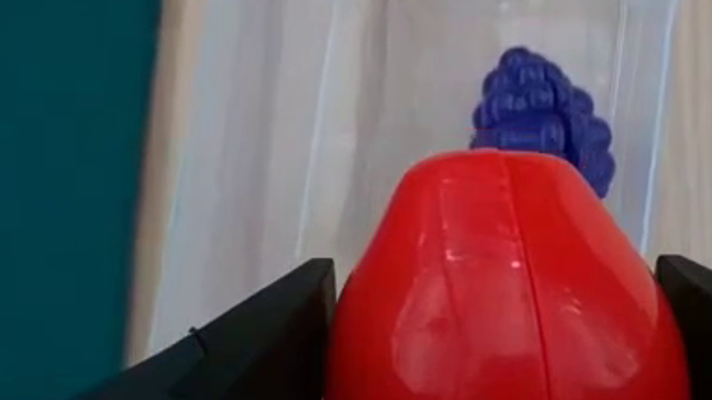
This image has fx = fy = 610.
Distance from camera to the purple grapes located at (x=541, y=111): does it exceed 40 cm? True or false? False.
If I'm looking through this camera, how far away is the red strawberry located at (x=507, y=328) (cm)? Roughly 7 cm.
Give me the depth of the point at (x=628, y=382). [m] That's 0.07 m.
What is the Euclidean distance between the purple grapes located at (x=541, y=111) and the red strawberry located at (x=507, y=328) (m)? approx 0.13 m
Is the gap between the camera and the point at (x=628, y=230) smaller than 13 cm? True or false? False.
